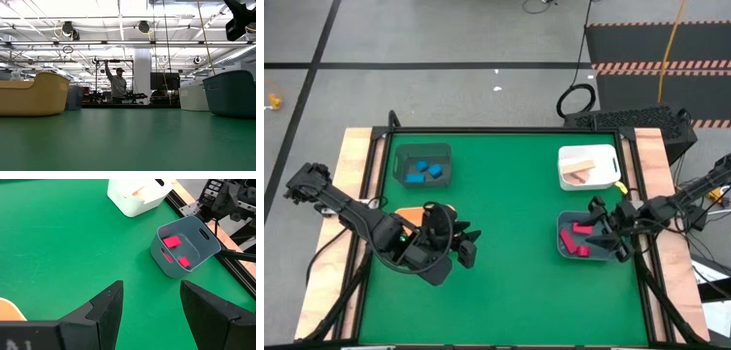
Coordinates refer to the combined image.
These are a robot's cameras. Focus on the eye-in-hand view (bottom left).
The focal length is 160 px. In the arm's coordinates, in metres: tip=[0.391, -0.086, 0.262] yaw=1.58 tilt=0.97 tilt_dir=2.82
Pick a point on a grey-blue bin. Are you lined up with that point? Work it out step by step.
Grey-blue bin: at (175, 270)
Where the gripper would land if lowered vertically: (86, 336)
Gap right in the image ≈ 0.199 m
Gap up in the image ≈ 0.161 m
Image right, in the arm's axes = (cos(yaw), sin(yaw)) = (cos(1.58), sin(1.58)) = (-0.009, 1.000)
Image up, in the arm's axes = (-sin(yaw), cos(yaw)) = (-1.000, -0.009)
Move = gap right * image right + gap up * image up = 0.199 * (-0.009, 1.000) + 0.161 * (-1.000, -0.009) = (-0.163, 0.198) m
Goal = tip + move = (0.391, -0.086) + (-0.163, 0.198) = (0.228, 0.112) m
Length of the move = sqrt((-0.163)^2 + 0.198^2) = 0.256 m
Lined up (within 0.02 m)? 0.256 >= 0.02, so no
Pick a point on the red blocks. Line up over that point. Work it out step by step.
Red blocks: at (171, 242)
Where the gripper would land if lowered vertically: (86, 336)
Gap right in the image ≈ 0.208 m
Gap up in the image ≈ 0.266 m
Image right, in the arm's axes = (cos(yaw), sin(yaw)) = (cos(1.58), sin(1.58)) = (-0.009, 1.000)
Image up, in the arm's axes = (-sin(yaw), cos(yaw)) = (-1.000, -0.009)
Move = gap right * image right + gap up * image up = 0.208 * (-0.009, 1.000) + 0.266 * (-1.000, -0.009) = (-0.268, 0.206) m
Goal = tip + move = (0.391, -0.086) + (-0.268, 0.206) = (0.123, 0.120) m
Length of the move = sqrt((-0.268)^2 + 0.206^2) = 0.338 m
Lined up already (within 0.02 m)? 0.338 >= 0.02, so no
